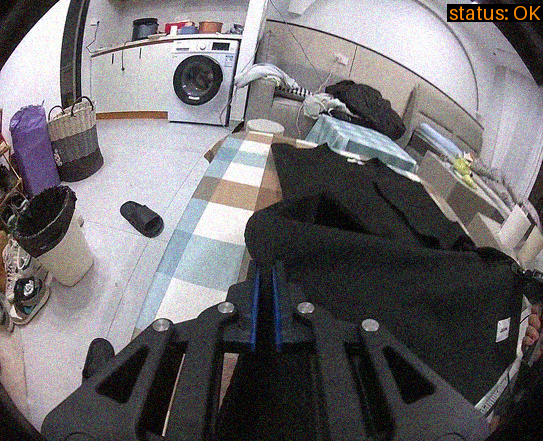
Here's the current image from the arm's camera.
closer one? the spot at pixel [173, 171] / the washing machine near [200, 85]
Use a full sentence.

Between the spot at pixel [173, 171] and the washing machine near [200, 85], the one more in the foreground is the spot at pixel [173, 171].

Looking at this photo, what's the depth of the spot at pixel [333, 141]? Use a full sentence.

The camera is separated from the spot at pixel [333, 141] by 1.282 m.

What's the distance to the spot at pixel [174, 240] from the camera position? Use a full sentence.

The distance from the camera to the spot at pixel [174, 240] is 0.254 m.

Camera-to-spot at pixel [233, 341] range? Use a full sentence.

From the lens, the spot at pixel [233, 341] is about 0.066 m away.

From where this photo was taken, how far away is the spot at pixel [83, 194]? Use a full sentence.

From the viewpoint of this photo, the spot at pixel [83, 194] is 0.970 m away.

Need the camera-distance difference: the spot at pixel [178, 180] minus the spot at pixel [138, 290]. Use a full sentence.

Taking the spot at pixel [138, 290] as the reference, the spot at pixel [178, 180] is farther away by 0.585 m.

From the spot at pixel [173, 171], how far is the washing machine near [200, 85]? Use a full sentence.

A straight line from the spot at pixel [173, 171] to the washing machine near [200, 85] would be 1.105 m long.

